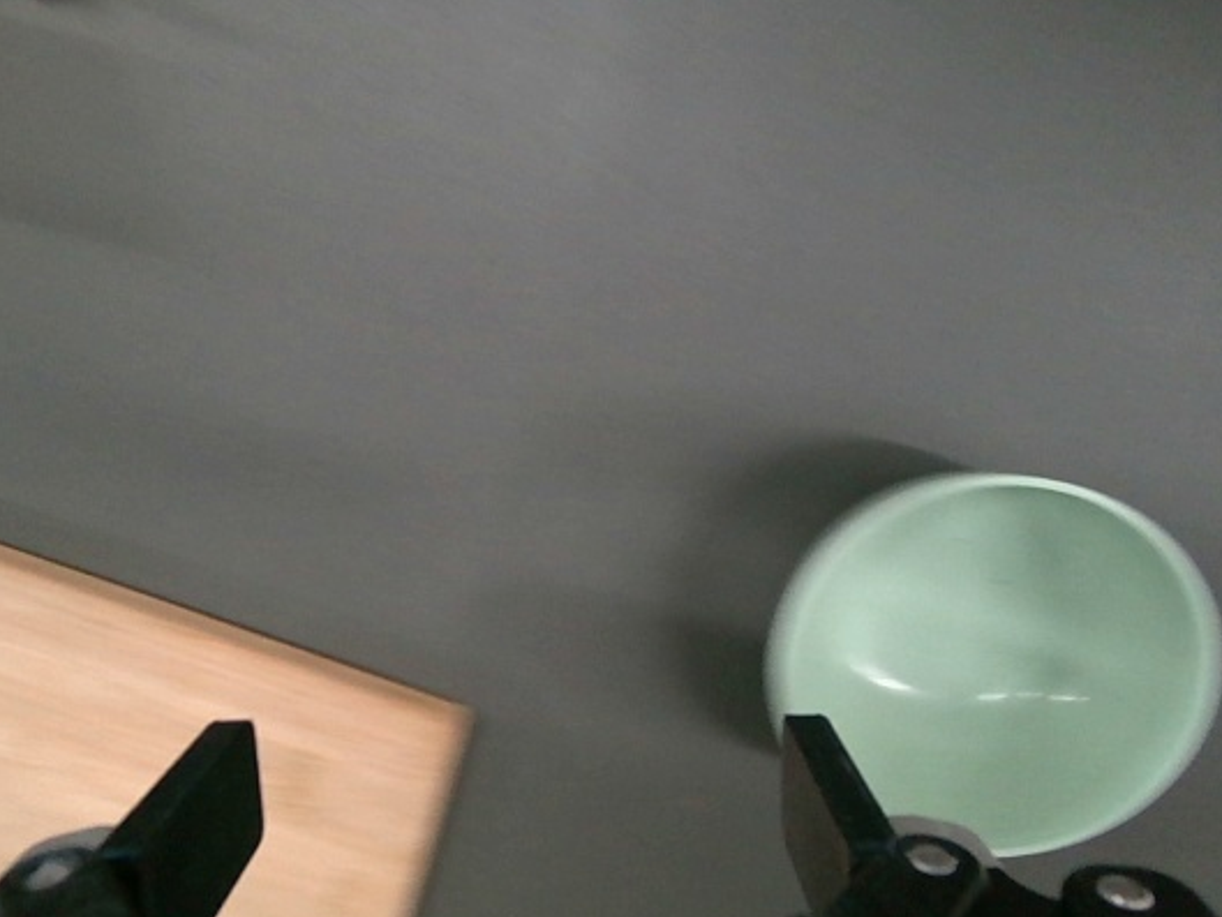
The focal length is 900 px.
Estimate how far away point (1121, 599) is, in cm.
29.8
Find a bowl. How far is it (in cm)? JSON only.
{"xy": [1006, 640], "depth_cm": 32.6}
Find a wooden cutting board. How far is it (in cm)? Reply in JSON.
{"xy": [15, 694], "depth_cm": 38.1}
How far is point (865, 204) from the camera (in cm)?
31.1
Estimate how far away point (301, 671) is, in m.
0.362
